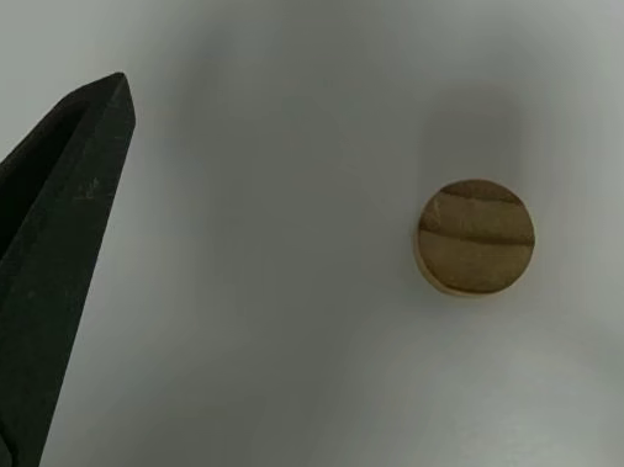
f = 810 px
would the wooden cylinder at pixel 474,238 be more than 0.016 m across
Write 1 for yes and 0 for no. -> 1
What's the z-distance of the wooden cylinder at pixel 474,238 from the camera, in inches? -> 9.3 in
